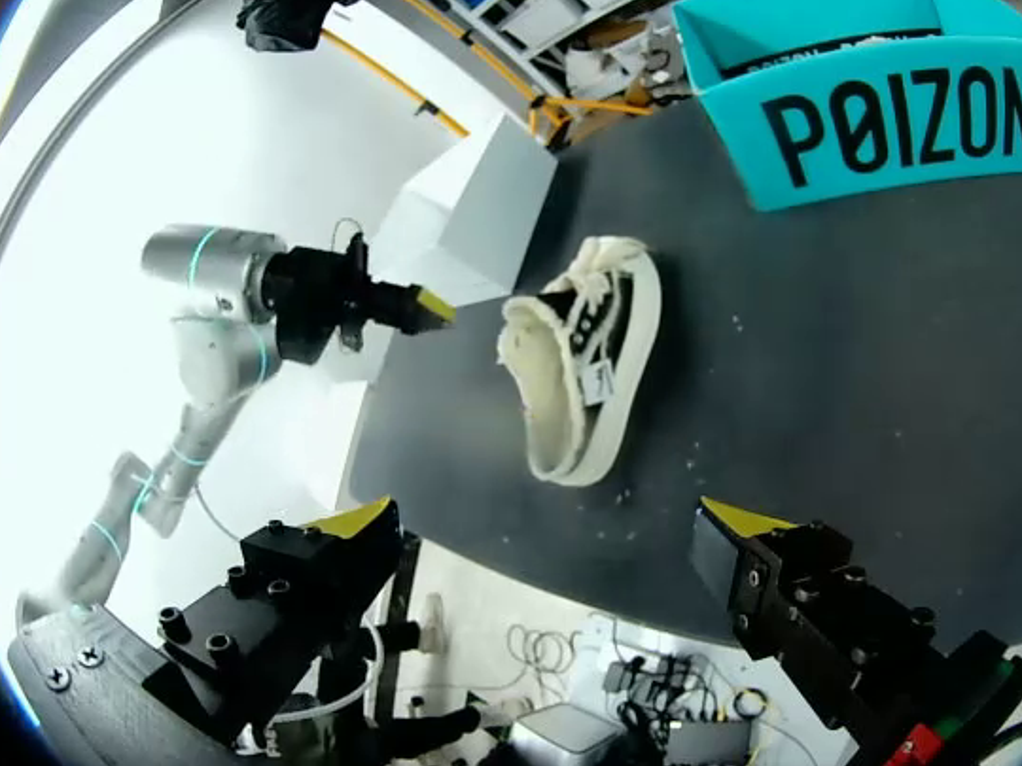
- How long is the shoe near [574, 345] in actual size? (in metres) Answer in a sentence.
- At its longest, the shoe near [574, 345] measures roughly 0.236m.
- Wider than 0.3m? I mean the shoe near [574, 345]. True or false?
- False.
